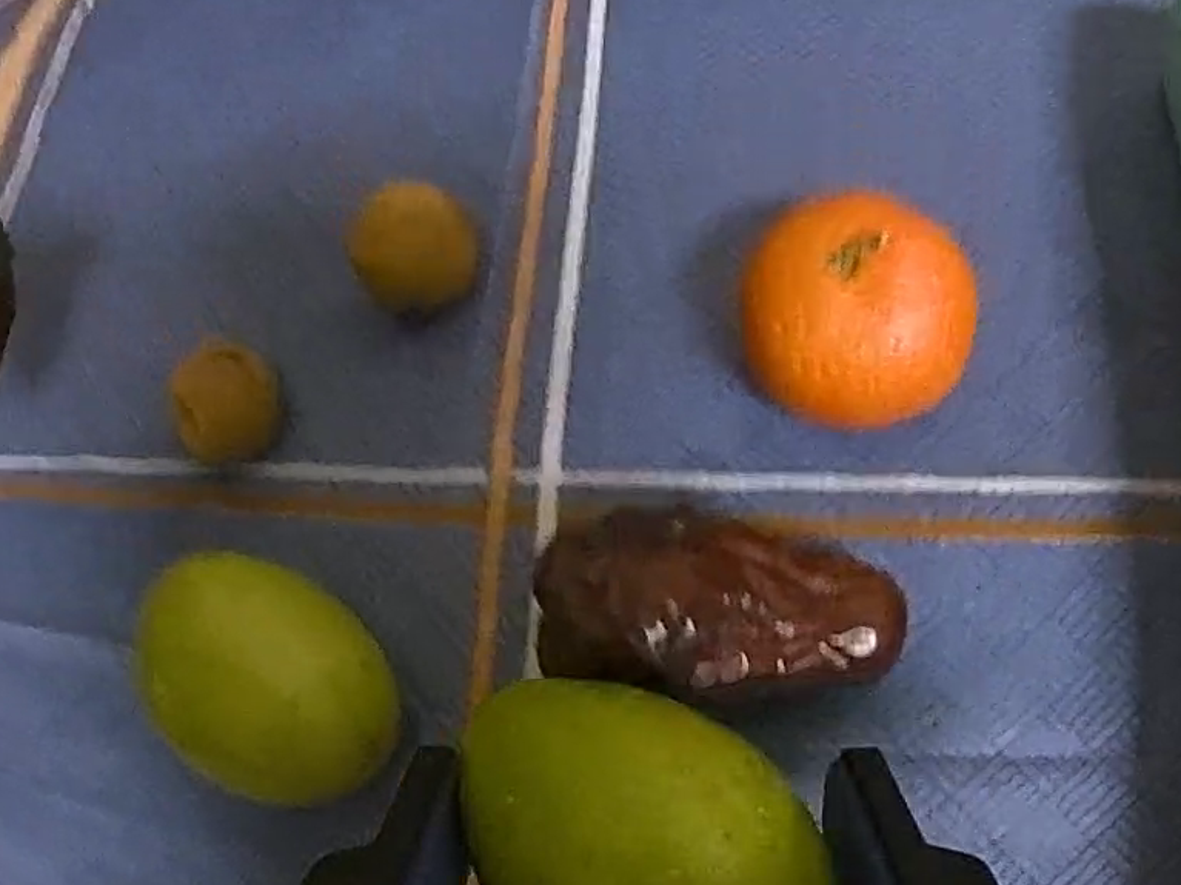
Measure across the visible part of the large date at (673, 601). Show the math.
Actual size ≈ 5.5 cm
Edges: (535, 574), (903, 648)
Size in pixels = √((903 − 535)² + (648 − 574)²) = 375 px
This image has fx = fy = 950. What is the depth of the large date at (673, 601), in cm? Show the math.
Depth = focal length × actual size / size in pixels = 950 × 5.5 / 375 = 13.9 cm
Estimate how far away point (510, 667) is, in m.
0.162
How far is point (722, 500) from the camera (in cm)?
16.1
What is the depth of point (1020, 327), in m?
0.156
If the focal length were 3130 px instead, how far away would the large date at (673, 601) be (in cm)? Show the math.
Depth = focal length × actual size / size in pixels = 3130 × 5.5 / 375 = 45.9 cm
